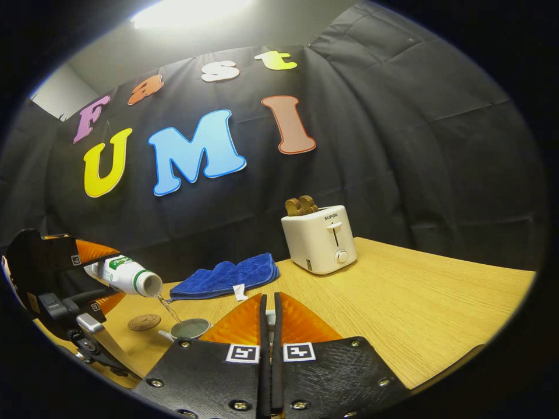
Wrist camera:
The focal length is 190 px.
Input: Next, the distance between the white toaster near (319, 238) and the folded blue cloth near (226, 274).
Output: 26.0 cm
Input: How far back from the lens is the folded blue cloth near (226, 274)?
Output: 44.8 cm
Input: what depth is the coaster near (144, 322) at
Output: 25.3 cm
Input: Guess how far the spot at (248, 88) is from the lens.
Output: 71.2 cm
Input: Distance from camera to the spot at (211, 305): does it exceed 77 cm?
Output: nope
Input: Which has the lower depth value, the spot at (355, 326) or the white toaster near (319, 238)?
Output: the spot at (355, 326)
